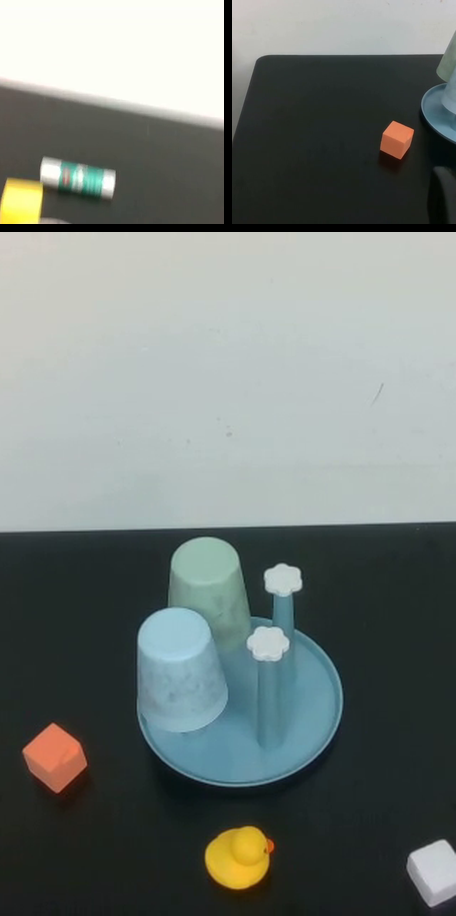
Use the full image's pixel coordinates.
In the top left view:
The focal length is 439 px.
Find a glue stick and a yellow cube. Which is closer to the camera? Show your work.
Glue stick: pixel (78, 177), depth: about 49.2 cm
Yellow cube: pixel (20, 203), depth: about 41.3 cm
Depths: 41.3 < 49.2
Answer: yellow cube
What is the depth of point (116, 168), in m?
0.546
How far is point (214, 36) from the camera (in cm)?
62.9
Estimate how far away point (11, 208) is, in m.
0.407
